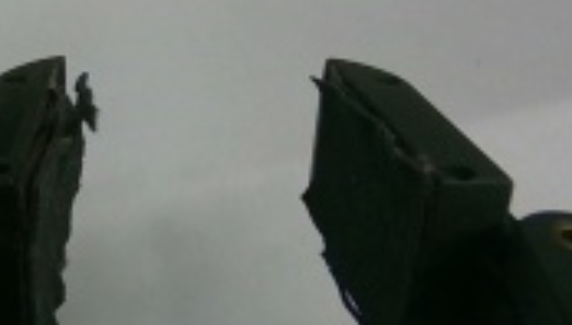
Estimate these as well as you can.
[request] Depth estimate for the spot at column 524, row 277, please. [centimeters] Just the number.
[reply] 7.6
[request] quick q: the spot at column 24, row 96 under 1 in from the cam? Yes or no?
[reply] No.
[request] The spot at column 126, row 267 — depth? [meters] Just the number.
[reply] 0.177
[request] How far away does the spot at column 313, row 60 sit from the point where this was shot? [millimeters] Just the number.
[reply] 232
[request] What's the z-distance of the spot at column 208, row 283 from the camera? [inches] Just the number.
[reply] 7.1
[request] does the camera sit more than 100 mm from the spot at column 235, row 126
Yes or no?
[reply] Yes.
